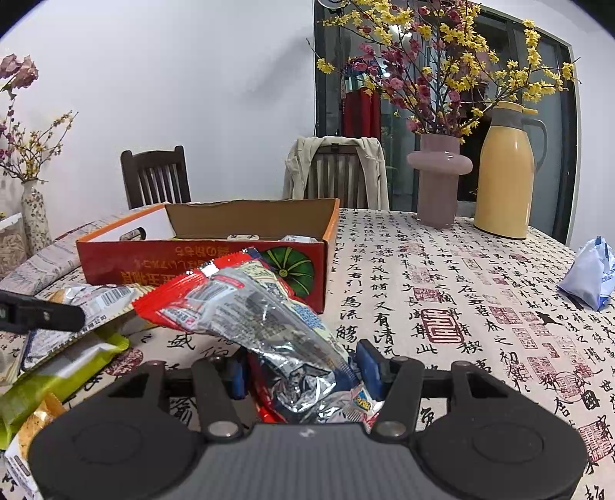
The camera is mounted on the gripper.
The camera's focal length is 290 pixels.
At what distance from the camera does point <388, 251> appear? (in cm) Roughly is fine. 43 cm
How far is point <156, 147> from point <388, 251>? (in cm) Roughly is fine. 114 cm
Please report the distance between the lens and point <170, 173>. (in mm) 1146 mm
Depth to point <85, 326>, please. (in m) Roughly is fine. 0.16 m
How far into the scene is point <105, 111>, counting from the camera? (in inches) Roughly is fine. 28 in
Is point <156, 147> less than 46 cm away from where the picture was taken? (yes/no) no
